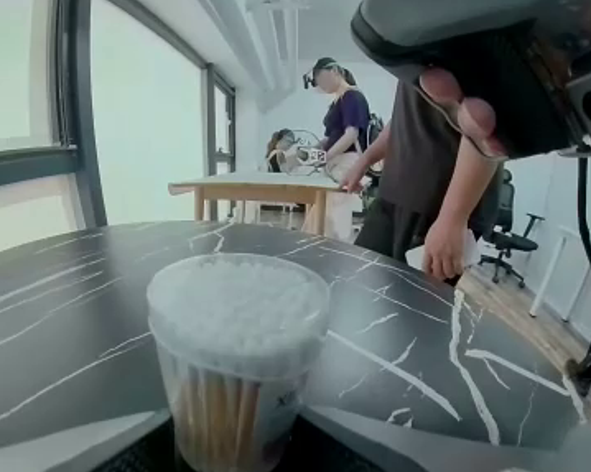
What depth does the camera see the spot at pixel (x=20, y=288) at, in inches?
6 in

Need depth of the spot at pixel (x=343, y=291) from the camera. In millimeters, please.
236 mm

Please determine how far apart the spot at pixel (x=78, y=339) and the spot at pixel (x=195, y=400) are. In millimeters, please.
129 mm

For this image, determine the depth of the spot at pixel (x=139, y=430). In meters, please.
0.06 m

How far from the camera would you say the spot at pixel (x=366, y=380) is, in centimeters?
13 cm

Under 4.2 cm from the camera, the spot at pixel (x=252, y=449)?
no

